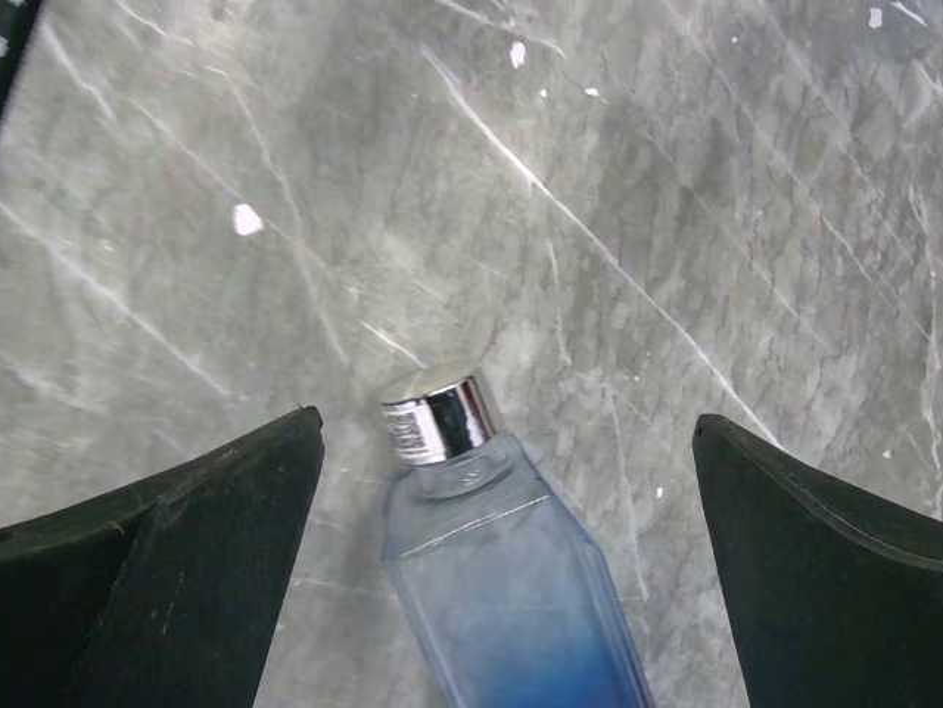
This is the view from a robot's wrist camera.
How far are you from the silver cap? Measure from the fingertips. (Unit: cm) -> About 4.1 centimeters
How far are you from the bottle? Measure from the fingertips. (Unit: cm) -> About 5.8 centimeters
